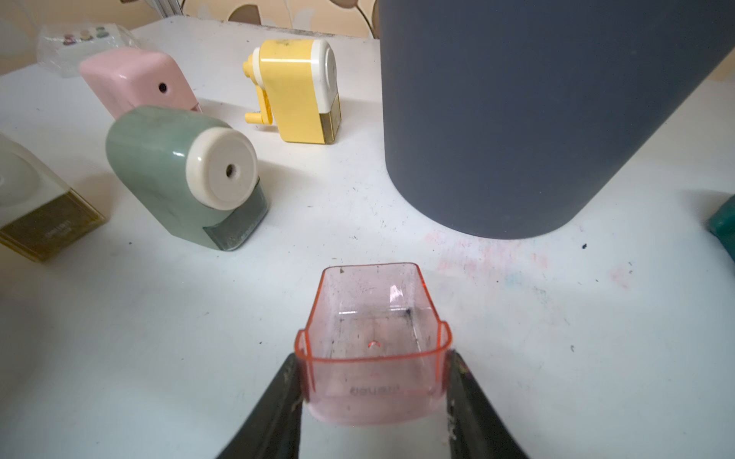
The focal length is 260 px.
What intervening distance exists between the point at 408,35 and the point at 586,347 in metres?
0.20

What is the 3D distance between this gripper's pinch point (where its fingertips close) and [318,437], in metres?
0.07

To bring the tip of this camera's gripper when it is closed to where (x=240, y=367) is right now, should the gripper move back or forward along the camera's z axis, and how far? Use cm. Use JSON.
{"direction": "forward", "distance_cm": 5.6}

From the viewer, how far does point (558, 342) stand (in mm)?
157

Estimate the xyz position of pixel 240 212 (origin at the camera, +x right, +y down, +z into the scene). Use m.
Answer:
(-0.097, -0.009, 0.187)

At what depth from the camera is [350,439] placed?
13.1cm

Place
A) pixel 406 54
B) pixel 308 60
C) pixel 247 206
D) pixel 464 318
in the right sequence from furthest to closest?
pixel 308 60 → pixel 247 206 → pixel 464 318 → pixel 406 54

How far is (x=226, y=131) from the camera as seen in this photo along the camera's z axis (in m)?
0.16

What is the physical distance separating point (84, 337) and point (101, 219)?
9.7 centimetres

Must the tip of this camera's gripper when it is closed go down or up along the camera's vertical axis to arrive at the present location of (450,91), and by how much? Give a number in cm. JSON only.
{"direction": "up", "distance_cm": 11.6}

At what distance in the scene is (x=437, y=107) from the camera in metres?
0.14

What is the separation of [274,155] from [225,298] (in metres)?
0.15

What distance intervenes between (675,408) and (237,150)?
0.28m

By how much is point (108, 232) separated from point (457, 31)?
0.947 feet

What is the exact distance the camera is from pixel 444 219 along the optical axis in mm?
208

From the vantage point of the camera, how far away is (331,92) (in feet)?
0.83

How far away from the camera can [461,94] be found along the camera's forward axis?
0.439 feet

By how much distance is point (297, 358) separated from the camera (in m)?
0.09

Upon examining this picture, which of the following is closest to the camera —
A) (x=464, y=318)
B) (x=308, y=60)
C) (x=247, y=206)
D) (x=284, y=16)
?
(x=464, y=318)

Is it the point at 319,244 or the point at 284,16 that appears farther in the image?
the point at 284,16

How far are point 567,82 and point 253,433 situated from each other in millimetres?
166

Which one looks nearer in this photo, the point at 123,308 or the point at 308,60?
the point at 123,308

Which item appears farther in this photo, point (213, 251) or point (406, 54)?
point (213, 251)

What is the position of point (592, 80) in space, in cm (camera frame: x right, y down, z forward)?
(9.7, -6.0, 11.4)

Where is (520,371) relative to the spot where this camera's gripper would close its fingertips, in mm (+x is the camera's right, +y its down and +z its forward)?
(83, 28, 53)

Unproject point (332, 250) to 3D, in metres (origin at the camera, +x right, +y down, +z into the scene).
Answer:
(-0.032, 0.018, 0.199)

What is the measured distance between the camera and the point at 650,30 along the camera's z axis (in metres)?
0.10
